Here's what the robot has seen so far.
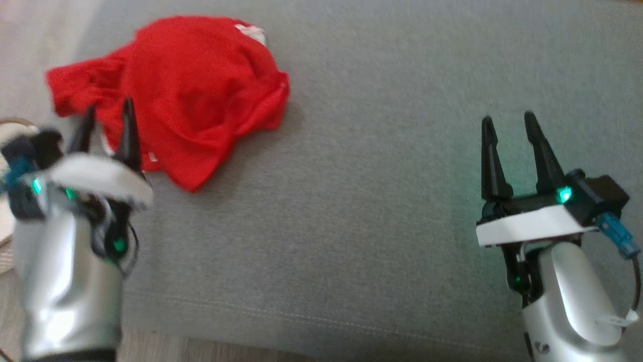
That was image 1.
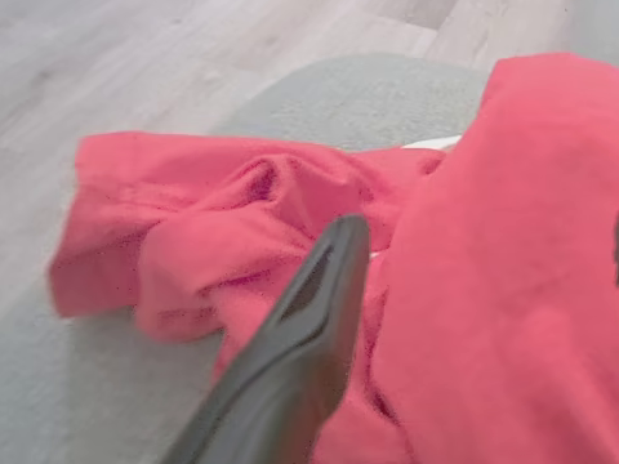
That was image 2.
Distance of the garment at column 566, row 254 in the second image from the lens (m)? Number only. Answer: 0.164
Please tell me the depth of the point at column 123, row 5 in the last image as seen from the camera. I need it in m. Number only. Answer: 1.225
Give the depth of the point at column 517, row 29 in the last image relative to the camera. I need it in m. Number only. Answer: 1.217
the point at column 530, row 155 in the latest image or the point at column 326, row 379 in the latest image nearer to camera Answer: point at column 326, row 379 in the latest image
